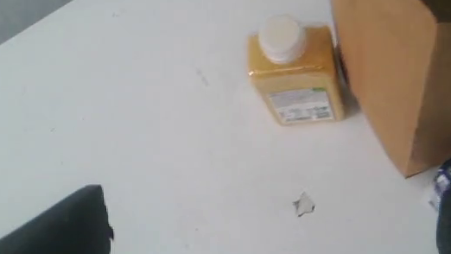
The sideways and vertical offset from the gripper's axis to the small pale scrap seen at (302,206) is 3.4 cm right and 19.1 cm down.
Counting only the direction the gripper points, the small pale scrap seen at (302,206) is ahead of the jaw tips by 28.2 cm.
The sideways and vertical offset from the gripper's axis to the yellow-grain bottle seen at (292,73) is 1.9 cm right and 3.7 cm down.
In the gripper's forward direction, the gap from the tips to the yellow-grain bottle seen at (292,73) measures 26.1 cm.
